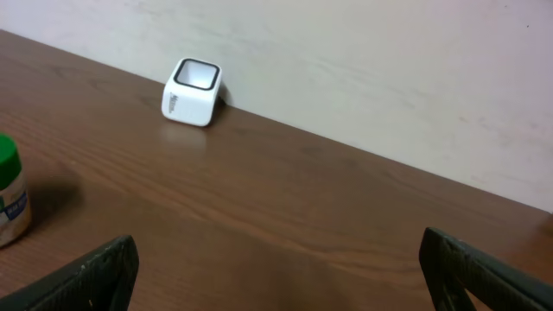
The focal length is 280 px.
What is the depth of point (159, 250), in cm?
27.4
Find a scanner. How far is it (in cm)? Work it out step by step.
Position in the image: (192, 92)
Edge pixels: (165, 85), (218, 98)
Apparent size = √((218 − 165)² + (98 − 85)²) = 55 px
Real size ≈ 9.1 cm
Depth = focal length × real size ÷ apparent size = 280 × 9.1 ÷ 55 = 46.3 cm
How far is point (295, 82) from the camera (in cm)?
58.4
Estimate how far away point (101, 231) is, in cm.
27.4
